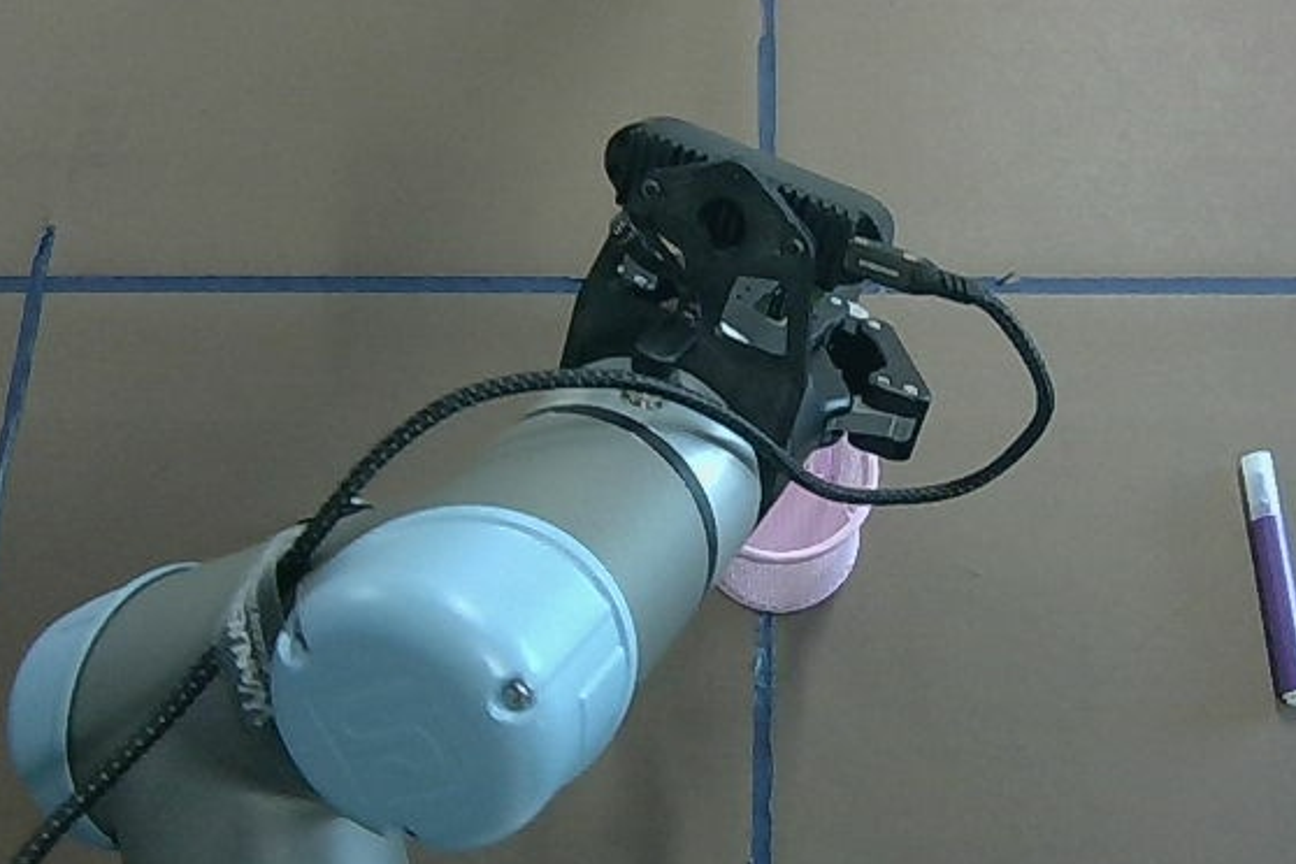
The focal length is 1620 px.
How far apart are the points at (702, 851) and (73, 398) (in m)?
0.416
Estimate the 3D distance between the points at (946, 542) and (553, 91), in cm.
35.1
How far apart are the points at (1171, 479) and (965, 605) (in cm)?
13.2
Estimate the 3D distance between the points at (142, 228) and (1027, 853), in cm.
58.5
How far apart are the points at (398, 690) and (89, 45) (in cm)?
72.5
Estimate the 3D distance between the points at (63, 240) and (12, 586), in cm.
19.9
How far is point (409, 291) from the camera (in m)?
0.895
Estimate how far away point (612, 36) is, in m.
0.953
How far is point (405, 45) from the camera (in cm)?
95.0
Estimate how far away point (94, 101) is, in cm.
93.4
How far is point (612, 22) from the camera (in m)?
0.958
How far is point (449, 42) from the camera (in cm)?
95.0
